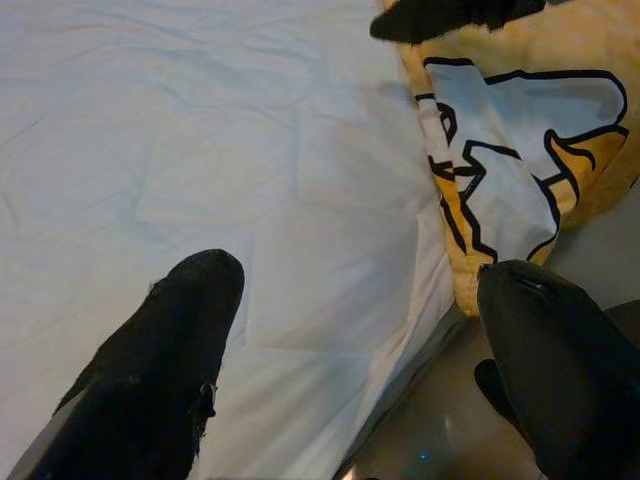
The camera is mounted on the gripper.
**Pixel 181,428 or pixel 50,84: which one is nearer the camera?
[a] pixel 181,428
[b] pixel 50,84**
a

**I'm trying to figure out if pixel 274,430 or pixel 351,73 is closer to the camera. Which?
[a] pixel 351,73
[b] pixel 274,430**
b

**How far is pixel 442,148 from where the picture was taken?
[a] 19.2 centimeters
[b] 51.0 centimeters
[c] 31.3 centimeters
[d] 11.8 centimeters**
c

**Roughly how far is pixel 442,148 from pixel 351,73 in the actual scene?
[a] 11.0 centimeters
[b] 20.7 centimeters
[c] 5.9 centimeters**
a

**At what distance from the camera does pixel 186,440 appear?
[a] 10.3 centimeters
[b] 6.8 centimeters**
b

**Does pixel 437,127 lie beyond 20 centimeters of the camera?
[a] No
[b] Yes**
b

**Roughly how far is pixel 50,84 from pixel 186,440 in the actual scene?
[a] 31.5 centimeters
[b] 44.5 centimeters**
b

